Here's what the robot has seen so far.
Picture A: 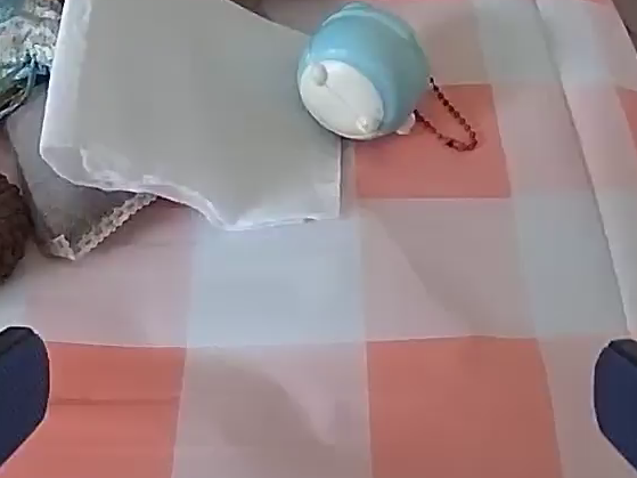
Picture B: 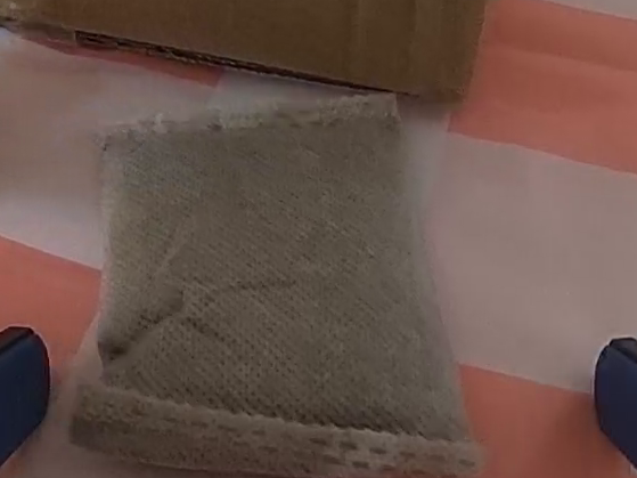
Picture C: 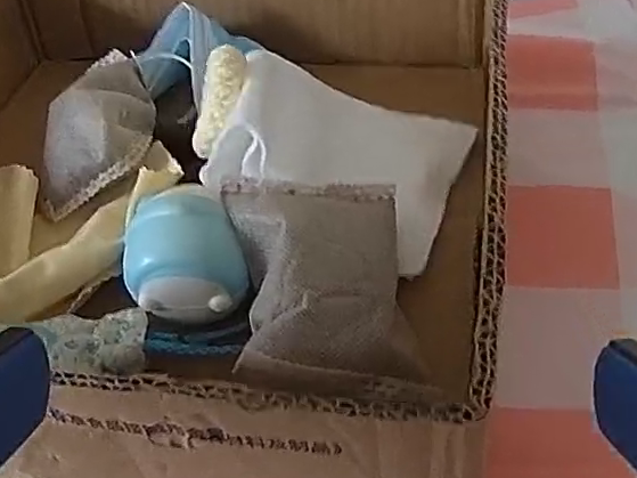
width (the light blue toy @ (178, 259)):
1.6 inches
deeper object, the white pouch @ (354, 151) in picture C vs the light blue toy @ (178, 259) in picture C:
the white pouch
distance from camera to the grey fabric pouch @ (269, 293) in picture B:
6.0 inches
